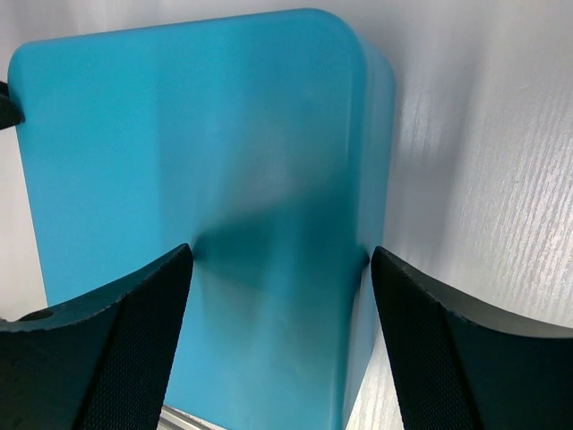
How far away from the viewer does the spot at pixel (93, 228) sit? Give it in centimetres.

17.2 cm

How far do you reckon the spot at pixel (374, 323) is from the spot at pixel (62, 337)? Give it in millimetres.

146 mm

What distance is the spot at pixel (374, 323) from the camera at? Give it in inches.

7.0 in

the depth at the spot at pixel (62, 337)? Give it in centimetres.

6.6 cm

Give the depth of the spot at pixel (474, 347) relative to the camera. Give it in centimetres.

7.0 cm

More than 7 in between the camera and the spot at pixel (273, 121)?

nope

